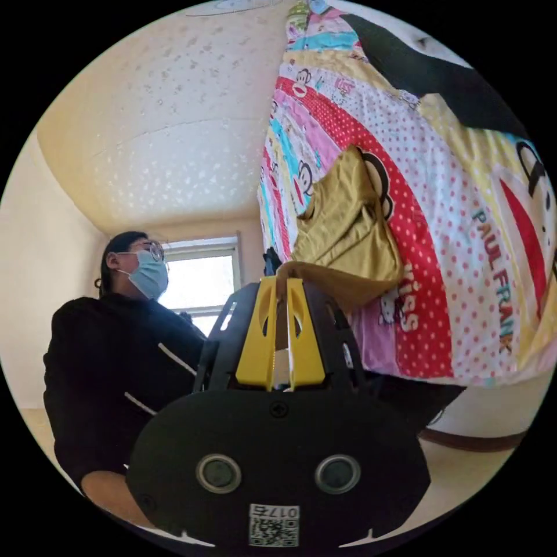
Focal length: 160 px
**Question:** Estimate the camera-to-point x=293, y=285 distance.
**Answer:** around 110mm

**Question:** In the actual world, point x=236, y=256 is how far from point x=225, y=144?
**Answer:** around 1378mm

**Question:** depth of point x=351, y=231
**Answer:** around 332mm

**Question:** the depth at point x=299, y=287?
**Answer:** around 107mm

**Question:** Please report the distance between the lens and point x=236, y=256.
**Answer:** around 2150mm

